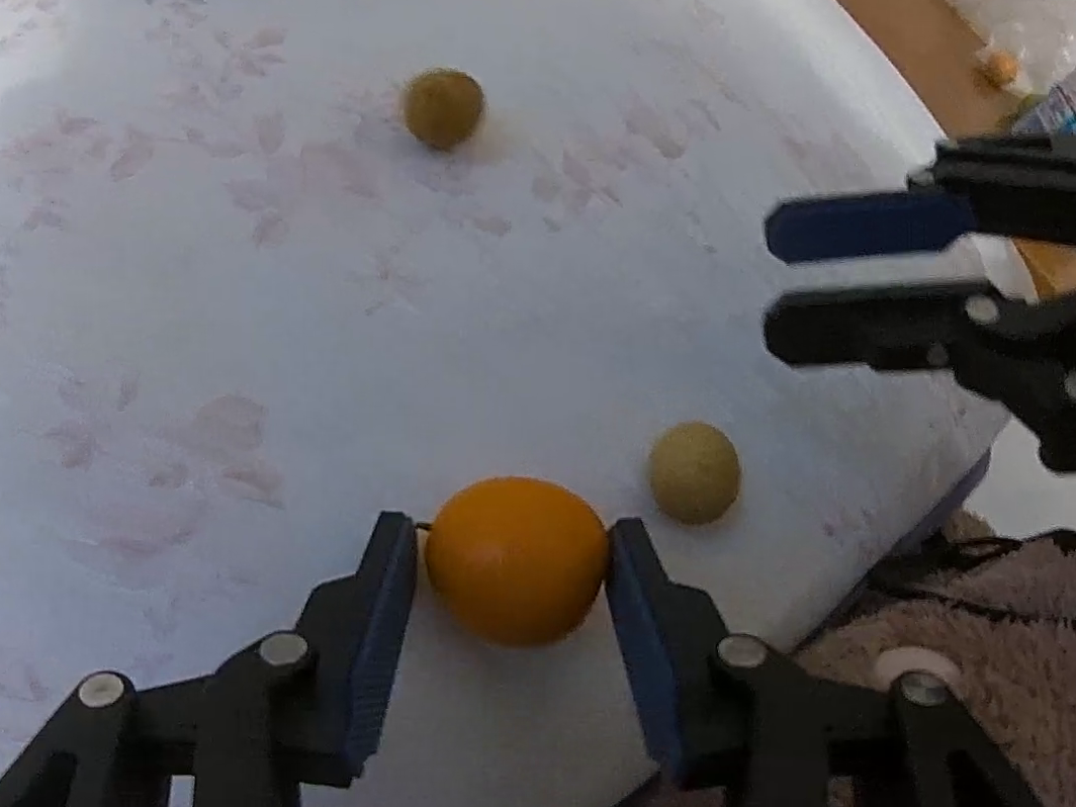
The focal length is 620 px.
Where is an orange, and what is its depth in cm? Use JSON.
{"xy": [517, 559], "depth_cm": 10.6}
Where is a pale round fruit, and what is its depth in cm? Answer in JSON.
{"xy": [694, 473], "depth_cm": 13.7}
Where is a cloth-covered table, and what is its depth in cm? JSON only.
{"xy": [127, 289], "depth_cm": 13.3}
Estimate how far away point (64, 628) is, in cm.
10.0
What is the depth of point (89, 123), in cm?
14.6
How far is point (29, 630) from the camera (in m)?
0.10
